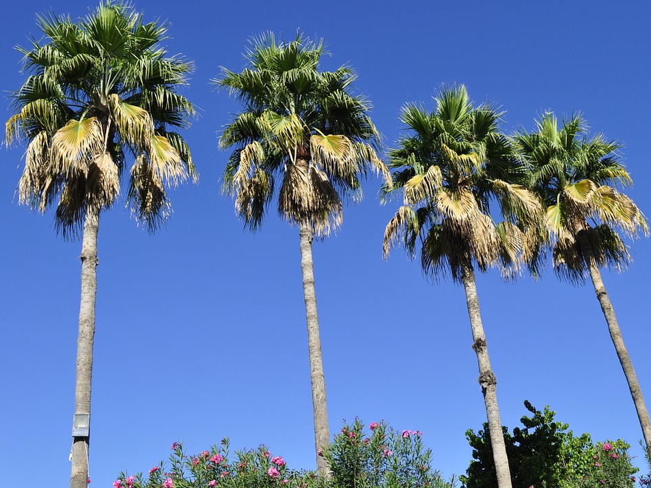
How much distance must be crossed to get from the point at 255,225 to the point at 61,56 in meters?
5.35

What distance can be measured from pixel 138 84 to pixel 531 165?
10.9 meters

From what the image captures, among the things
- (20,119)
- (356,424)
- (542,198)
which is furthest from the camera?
(542,198)

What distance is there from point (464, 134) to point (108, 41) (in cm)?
844

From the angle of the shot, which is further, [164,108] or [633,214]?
[633,214]

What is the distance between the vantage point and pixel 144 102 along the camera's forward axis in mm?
14473

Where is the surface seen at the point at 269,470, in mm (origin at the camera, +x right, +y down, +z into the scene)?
(-779, 3170, 10127)

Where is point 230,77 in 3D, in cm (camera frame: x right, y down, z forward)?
(-217, -384, 1690)

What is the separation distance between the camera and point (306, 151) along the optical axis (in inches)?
643

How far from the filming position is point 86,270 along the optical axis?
1264cm

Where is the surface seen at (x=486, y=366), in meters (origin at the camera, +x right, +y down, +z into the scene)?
(3.50, 2.66, 15.51)

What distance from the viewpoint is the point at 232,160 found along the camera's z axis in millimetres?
16896

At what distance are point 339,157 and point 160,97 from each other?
398 cm

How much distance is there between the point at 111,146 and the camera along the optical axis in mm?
14193

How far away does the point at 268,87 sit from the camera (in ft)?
54.6

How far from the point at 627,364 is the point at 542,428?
4.84m

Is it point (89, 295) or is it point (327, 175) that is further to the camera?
point (327, 175)

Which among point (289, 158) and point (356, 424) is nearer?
point (356, 424)

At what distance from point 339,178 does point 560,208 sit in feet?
22.0

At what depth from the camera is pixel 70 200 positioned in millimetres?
13478

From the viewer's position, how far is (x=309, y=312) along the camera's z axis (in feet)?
49.3

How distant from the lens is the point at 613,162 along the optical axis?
65.1 feet

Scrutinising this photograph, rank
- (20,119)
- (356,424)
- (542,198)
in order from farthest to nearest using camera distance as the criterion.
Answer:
1. (542,198)
2. (20,119)
3. (356,424)
